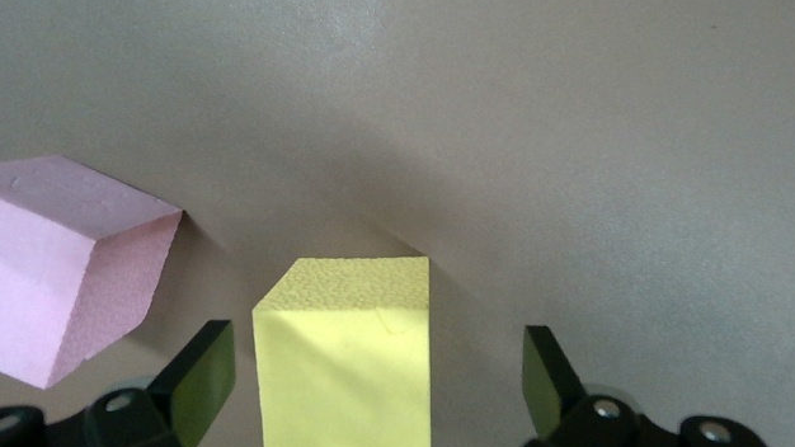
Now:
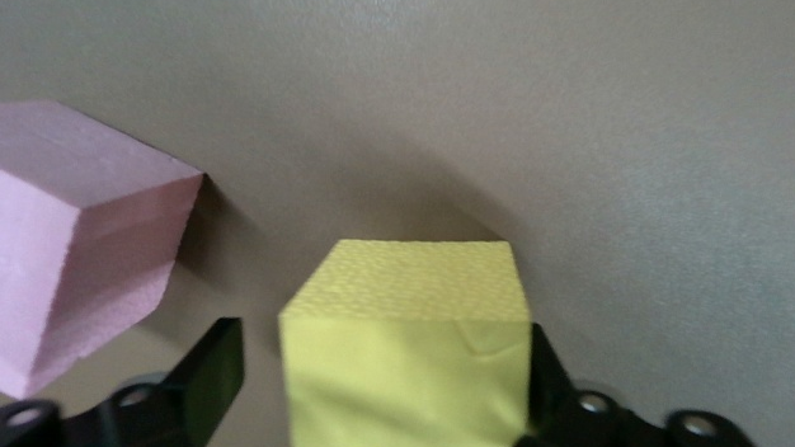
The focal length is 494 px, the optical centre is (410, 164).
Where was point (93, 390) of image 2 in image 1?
[86, 396]
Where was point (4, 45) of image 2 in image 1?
[18, 111]
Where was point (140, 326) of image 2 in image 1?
[129, 337]
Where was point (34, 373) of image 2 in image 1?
[55, 369]
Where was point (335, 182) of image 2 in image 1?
[289, 214]
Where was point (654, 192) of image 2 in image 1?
[530, 215]
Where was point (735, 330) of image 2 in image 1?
[597, 318]
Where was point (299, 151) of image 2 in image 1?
[259, 191]
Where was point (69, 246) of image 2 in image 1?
[86, 269]
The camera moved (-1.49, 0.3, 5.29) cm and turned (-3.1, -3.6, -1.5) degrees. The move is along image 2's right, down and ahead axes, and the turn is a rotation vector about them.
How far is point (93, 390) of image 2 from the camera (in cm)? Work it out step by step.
Match in image 1: (86, 396)
Lens distortion: small
Corrected for the turn = (86, 396) rotated by (3.1, 3.6, 1.5) degrees = (130, 349)
Disparity in y = 349 - 390 = -41 px
Pixels from centre = 349 - 164 = 185 px
Depth = (focal length * move down - pixels from centre * move ahead) / disparity = (494 * 0.3 - 185 * 5.29) / (-41) = (148.2 - 978.65) / (-41) = -830.45 / (-41) = 20.3 cm
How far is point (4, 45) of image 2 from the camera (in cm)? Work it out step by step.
Match in image 1: (18, 111)
Lens distortion: small
Corrected for the turn = (18, 111) rotated by (3.1, 3.6, 1.5) degrees = (65, 77)
Disparity in x = 65 - 4 = 61 px
Pixels from centre = 65 - 410 = -345 px
Depth = (focal length * move right - pixels from centre * move ahead) / disparity = (494 * (-1.49) - (-345) * 5.29) / 61 = (-736.06 - (-1825.05)) / 61 = 1088.99 / 61 = 17.9 cm
